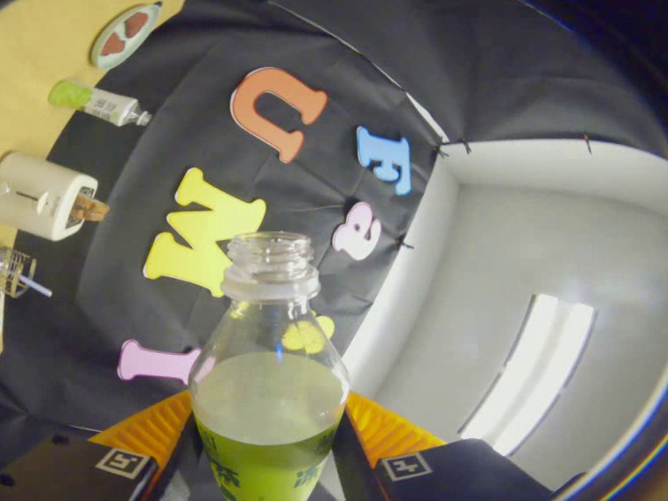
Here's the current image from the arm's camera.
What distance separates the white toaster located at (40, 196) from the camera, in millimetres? 242 millimeters
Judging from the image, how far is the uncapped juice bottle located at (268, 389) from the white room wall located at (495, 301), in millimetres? 1843 millimeters
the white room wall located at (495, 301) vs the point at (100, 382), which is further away the white room wall located at (495, 301)
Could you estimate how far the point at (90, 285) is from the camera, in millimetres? 537 millimeters
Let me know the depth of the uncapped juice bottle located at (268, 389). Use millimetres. 90 millimeters
